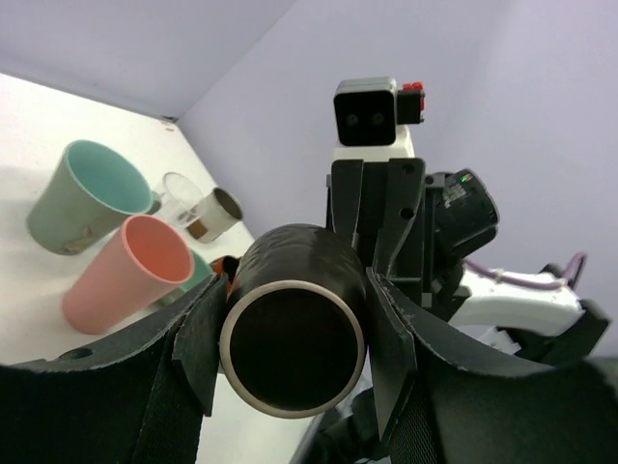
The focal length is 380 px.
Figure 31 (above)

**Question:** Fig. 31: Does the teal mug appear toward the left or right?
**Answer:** left

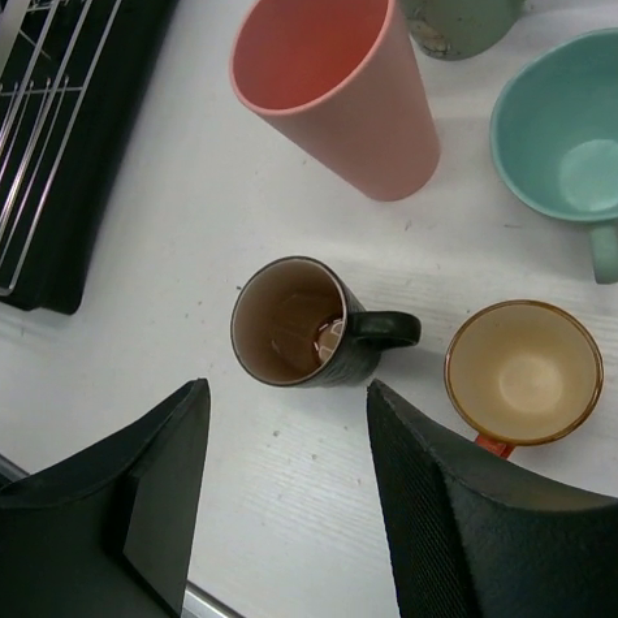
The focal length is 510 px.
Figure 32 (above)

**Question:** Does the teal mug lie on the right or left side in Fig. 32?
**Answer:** right

